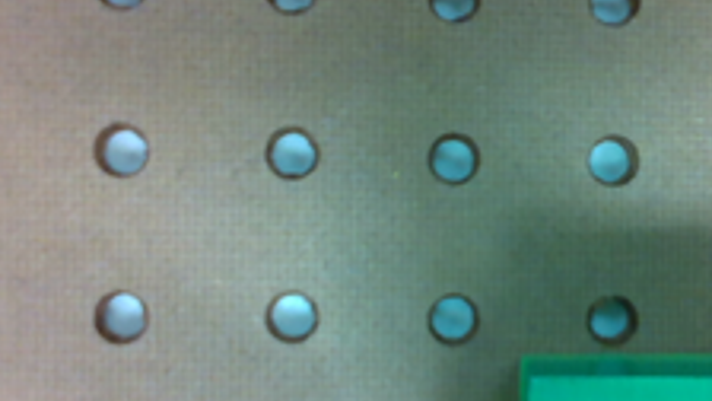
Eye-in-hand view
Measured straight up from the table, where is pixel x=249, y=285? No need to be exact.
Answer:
It's 0.00 metres up.
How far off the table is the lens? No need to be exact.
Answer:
It's 0.15 metres up.
